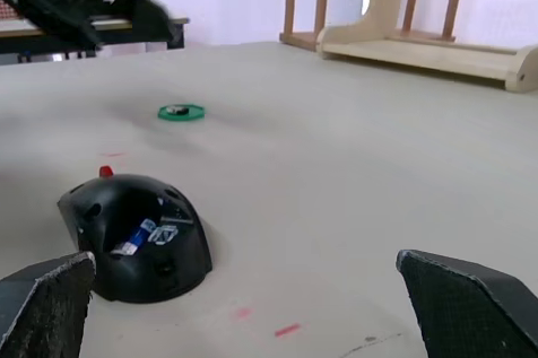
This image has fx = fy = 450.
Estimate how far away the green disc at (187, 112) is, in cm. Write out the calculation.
Actual size ≈ 4.7 cm
Opposite edges: (158, 112), (205, 112)
Size in the image = 205 - 158 = 47 px
Distance from the camera = focal length · actual size / size in the image = 450 · 4.7 / 47 = 45.0 cm
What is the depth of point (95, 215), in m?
0.208
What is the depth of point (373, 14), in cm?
74.4
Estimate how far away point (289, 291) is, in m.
0.203
